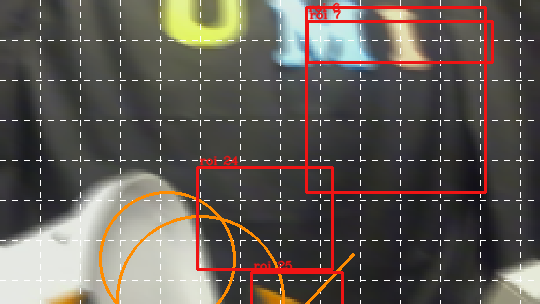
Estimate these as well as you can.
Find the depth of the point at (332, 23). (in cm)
114.0
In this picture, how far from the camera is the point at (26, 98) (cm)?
84.2
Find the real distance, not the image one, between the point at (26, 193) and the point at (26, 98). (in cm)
36.5
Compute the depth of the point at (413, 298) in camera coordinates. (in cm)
113.3
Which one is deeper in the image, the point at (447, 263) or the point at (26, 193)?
point at (447, 263)
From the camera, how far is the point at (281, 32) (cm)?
109.9
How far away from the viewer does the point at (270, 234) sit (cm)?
105.3
